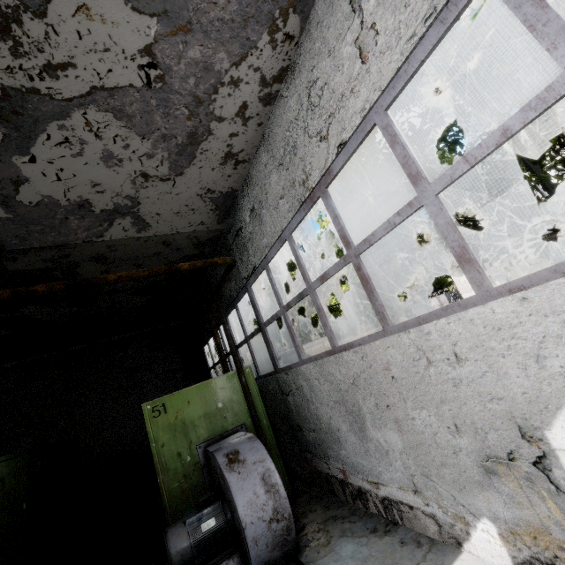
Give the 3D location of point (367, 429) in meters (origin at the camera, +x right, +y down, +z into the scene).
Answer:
(1.34, 2.32, 4.46)

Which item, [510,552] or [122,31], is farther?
[122,31]

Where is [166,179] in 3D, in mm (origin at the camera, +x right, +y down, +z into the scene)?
(-2323, -2058, 5652)

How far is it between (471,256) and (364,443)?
11.4 ft

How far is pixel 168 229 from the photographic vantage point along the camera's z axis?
23.7 feet

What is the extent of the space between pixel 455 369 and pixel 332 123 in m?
3.43

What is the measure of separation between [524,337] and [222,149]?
539cm

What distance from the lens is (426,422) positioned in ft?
11.4

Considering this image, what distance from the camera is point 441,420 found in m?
3.29

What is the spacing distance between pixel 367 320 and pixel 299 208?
16.4m

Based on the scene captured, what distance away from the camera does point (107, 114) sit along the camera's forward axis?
409 centimetres

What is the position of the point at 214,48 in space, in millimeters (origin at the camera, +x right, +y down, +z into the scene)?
(-922, -3148, 3809)

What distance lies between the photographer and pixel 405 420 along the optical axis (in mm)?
3758

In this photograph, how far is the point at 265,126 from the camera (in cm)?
532

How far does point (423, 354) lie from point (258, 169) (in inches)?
182

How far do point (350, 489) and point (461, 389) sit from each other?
3.49 metres

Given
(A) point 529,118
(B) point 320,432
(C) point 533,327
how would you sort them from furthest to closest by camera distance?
1. (B) point 320,432
2. (C) point 533,327
3. (A) point 529,118

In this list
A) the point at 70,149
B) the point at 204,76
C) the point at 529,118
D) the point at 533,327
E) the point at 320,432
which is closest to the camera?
the point at 529,118

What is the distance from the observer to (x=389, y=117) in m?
3.21

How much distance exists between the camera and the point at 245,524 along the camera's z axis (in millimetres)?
3455

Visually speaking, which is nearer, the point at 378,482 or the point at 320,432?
the point at 378,482

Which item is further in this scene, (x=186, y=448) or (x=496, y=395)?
(x=186, y=448)

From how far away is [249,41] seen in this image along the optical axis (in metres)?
3.88
